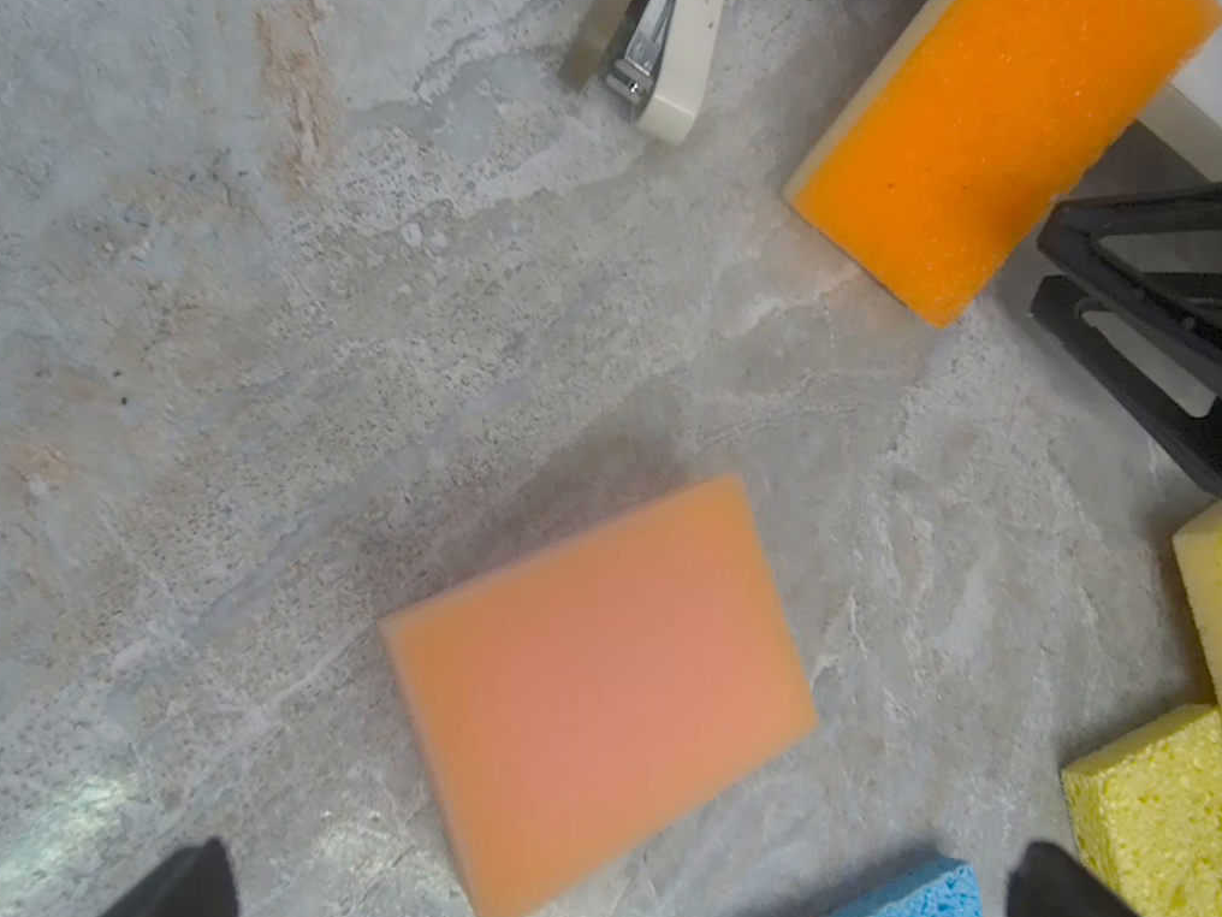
> If a horizontal line sweeps down the photo from its top edge, which would it touch first, the orange sponge at x=1001, y=72 or the peach sponge at x=595, y=696?
the orange sponge
> If a robot that mixes up left and right were told to grab the one on the right in this view, which of the peach sponge at x=595, y=696 or the orange sponge at x=1001, y=72 would it grab?
the peach sponge
> If the peach sponge at x=595, y=696 drifted to the left in the image and the orange sponge at x=1001, y=72 didn't move, would the two get closer horizontally?
no
